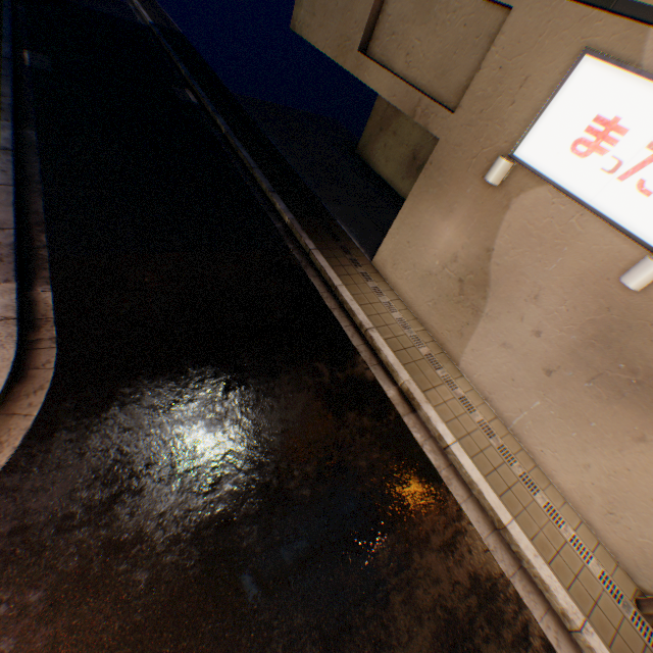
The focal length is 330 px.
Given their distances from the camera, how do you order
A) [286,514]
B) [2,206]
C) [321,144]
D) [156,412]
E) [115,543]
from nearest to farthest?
[115,543]
[286,514]
[156,412]
[2,206]
[321,144]

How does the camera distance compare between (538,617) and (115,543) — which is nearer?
(115,543)

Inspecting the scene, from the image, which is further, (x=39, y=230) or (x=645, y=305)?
(x=39, y=230)

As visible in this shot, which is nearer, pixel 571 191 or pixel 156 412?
pixel 156 412

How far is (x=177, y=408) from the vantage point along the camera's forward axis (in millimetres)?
4754

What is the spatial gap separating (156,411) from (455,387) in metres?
5.58

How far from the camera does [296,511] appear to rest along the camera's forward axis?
14.4 ft

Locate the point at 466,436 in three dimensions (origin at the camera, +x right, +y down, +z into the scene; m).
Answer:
(2.61, 2.04, 6.07)

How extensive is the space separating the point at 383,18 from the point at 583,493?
1099 cm

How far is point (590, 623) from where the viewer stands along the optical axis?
457 cm

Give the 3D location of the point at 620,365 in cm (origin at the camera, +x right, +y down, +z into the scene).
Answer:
(450, 60, 499)

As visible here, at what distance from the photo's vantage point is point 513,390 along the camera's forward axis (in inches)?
251

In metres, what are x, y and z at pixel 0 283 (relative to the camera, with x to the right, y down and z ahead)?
(-4.85, -0.65, 4.86)

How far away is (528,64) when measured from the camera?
5.38m

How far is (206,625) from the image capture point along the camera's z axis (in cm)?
338

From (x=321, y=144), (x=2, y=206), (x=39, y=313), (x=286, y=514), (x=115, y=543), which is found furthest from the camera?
(x=321, y=144)

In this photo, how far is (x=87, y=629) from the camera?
3094mm

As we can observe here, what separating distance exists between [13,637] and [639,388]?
791 centimetres

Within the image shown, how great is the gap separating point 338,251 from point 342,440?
5226mm

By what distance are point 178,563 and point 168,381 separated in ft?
7.81

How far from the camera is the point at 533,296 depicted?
19.2 feet

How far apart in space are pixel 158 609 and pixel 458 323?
6.66m

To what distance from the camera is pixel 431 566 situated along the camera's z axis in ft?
14.9
